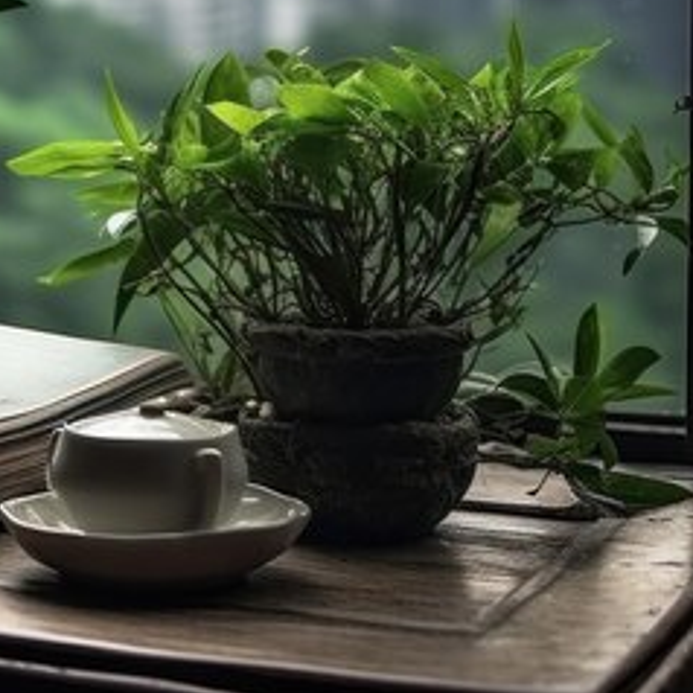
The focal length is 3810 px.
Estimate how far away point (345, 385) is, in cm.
160.0
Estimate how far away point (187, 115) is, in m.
1.668
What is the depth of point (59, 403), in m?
1.667
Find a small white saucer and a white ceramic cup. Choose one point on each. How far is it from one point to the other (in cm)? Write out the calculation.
Small white saucer: pixel (158, 551), depth ≈ 151.2 cm
White ceramic cup: pixel (147, 473), depth ≈ 152.2 cm
Offset in the image plane ≈ 3.1 cm
Depth offset = 152.2 - 151.2 = 1.0 cm
Total distance = √(offset in the image plane² + depth offset²) = √(3.1² + 1.0²) = 3.3 cm
